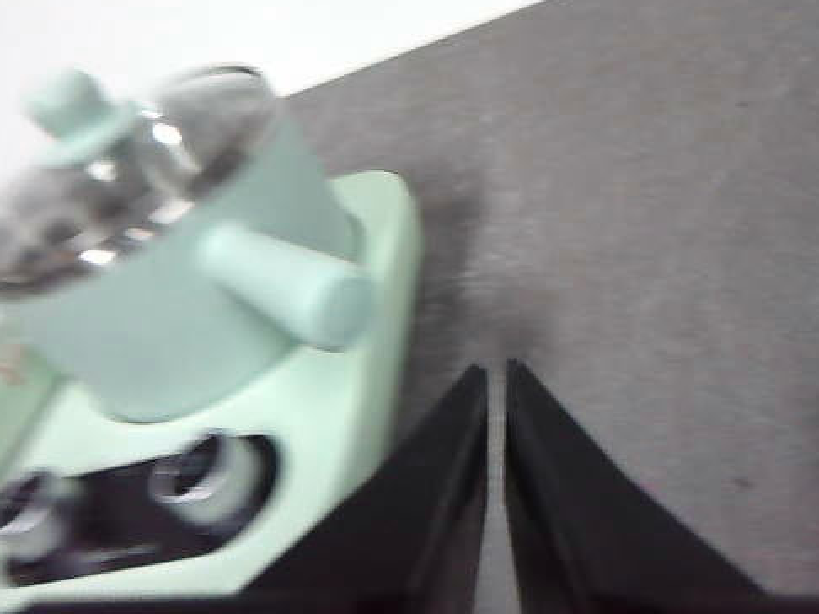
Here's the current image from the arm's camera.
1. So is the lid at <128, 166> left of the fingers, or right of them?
left
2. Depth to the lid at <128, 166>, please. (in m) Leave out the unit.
0.328
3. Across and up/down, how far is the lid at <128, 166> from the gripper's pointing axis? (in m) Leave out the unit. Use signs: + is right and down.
[-0.157, 0.030]
